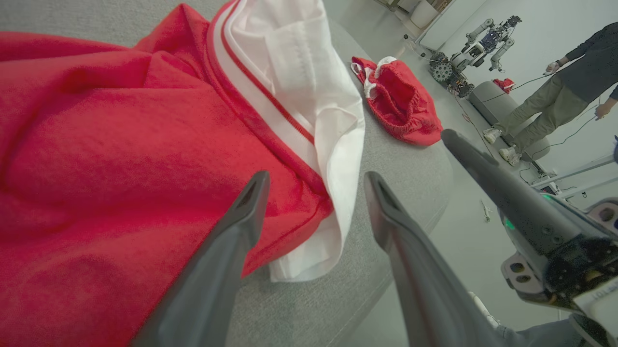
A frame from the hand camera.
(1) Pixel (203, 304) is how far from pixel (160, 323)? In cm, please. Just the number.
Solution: 1.0
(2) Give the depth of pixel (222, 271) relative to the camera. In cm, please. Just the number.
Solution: 6.7
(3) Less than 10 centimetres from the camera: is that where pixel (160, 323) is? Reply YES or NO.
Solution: YES
